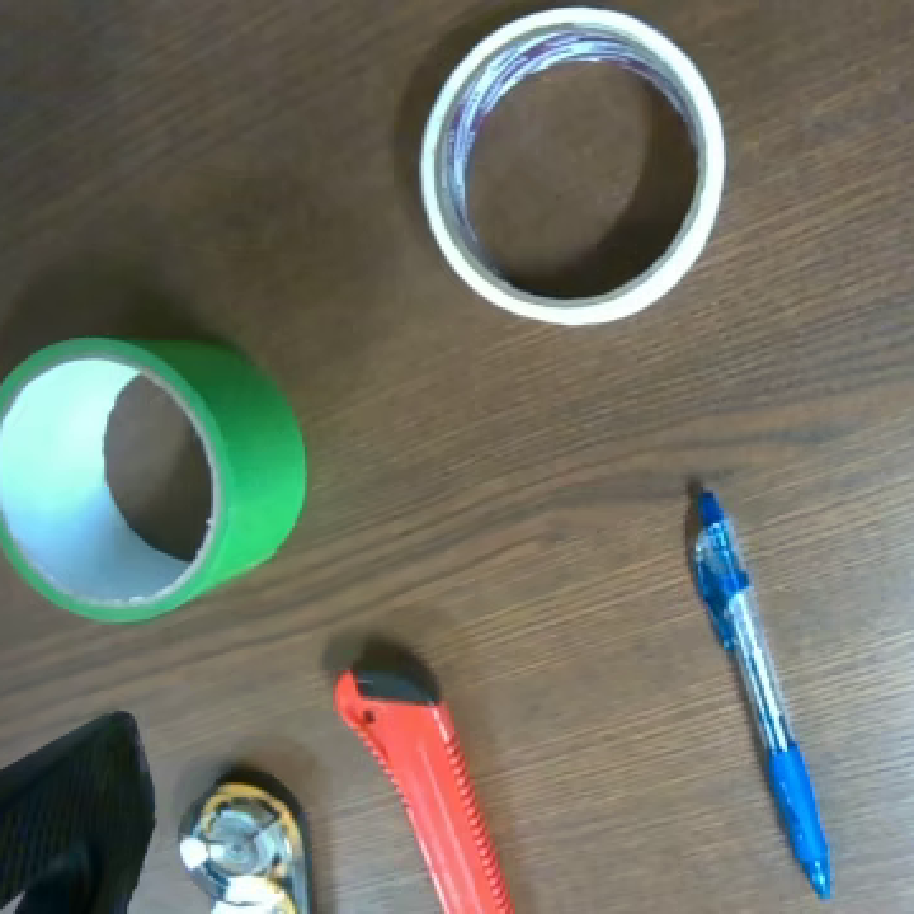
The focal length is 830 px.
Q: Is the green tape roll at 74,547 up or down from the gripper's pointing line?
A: It's down in the gripper's frame.
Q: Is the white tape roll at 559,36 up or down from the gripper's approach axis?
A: Shift up.
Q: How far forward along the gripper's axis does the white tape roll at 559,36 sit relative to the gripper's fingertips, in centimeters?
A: 20.2 centimeters.
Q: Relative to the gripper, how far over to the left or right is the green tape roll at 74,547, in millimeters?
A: Best guess: 163 millimeters to the left.
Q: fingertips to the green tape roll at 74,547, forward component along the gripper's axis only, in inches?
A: 6.6 inches forward.
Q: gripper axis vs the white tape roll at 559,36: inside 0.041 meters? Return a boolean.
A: false
